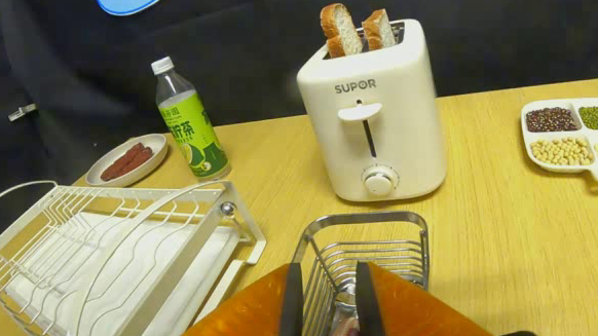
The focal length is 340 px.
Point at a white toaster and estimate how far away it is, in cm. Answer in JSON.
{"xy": [367, 90], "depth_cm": 27.0}
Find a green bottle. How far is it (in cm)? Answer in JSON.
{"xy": [184, 114], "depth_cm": 42.4}
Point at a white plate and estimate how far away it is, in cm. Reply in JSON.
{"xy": [152, 140], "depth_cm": 67.3}
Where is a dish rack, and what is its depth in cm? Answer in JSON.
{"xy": [84, 265], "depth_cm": 31.7}
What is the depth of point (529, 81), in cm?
58.2
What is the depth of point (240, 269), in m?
0.28
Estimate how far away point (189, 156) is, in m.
0.45
